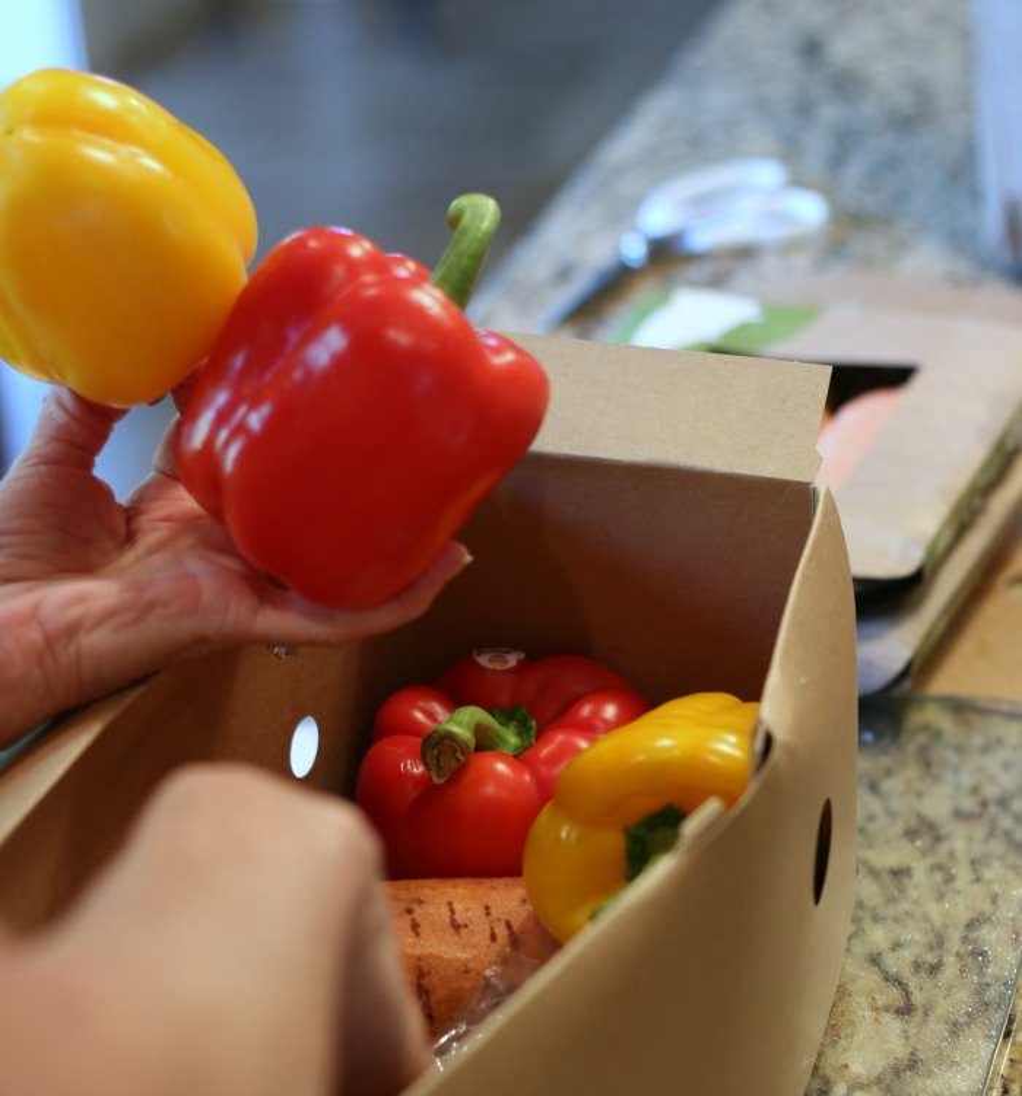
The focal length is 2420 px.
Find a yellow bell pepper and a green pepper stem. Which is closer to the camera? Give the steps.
Yellow bell pepper: at (631, 801), depth ≈ 70.9 cm
Green pepper stem: at (475, 737), depth ≈ 82.4 cm
Depths: 70.9 < 82.4
Answer: yellow bell pepper
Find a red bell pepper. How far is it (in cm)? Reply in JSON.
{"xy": [358, 410], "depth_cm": 72.2}
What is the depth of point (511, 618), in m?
0.87
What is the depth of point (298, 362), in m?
0.73
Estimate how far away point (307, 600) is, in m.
0.74
